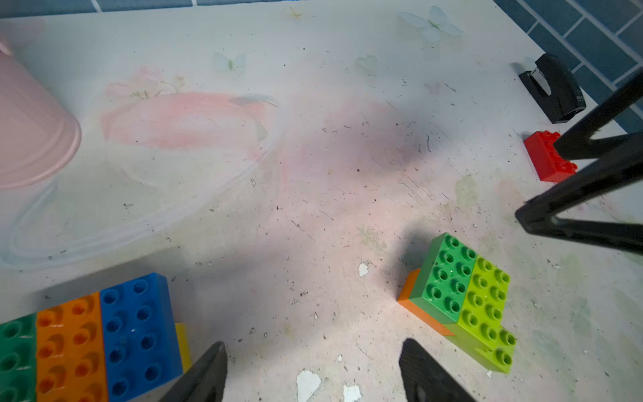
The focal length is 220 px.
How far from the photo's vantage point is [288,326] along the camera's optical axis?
187mm

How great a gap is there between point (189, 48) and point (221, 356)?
0.35m

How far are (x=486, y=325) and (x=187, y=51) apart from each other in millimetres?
420

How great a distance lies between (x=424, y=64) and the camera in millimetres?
354

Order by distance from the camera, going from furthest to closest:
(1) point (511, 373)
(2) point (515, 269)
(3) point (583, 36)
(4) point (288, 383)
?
(3) point (583, 36) > (2) point (515, 269) > (1) point (511, 373) > (4) point (288, 383)

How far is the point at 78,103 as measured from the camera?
0.23 m

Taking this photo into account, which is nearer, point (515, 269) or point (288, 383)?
point (288, 383)

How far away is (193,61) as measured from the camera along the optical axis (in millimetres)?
283

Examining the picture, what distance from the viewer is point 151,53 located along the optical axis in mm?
277

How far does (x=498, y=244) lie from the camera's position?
0.25m

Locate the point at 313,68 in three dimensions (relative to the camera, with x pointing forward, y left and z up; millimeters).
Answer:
(311, 1, 190)

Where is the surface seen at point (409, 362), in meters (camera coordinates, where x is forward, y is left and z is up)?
(0.084, -0.036, -0.052)

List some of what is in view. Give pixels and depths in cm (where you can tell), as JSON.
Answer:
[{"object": "pink pen cup", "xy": [31, 132]}, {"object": "orange brick", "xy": [426, 317], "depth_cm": 19.4}]

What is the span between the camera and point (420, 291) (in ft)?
0.60

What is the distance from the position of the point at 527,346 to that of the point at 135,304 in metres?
0.33

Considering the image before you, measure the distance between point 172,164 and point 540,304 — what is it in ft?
1.30

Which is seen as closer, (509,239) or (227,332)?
(227,332)

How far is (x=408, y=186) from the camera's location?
259 mm
